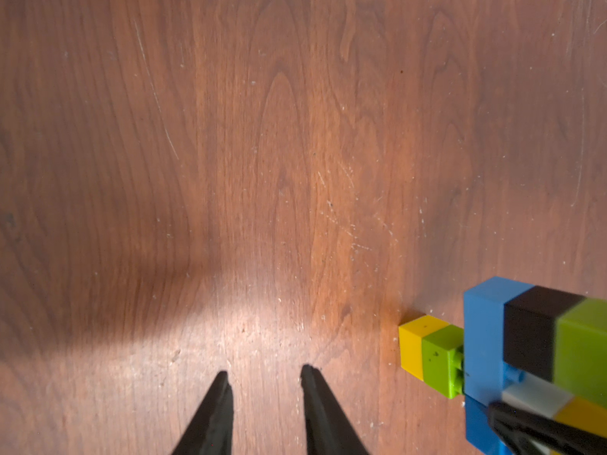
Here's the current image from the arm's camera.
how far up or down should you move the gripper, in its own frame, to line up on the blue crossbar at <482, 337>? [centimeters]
Down 3.0cm.
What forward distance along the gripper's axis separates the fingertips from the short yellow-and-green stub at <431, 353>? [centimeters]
5.6cm.
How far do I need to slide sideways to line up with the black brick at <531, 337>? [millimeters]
Right 128mm.
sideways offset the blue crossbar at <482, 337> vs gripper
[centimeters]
Right 11.8cm.
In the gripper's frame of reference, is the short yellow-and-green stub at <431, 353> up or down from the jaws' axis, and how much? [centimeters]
Down 6.1cm.
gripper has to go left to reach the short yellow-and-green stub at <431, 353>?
No.
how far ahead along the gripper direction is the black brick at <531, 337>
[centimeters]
2.8cm.
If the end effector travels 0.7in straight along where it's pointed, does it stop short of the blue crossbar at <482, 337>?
Yes.
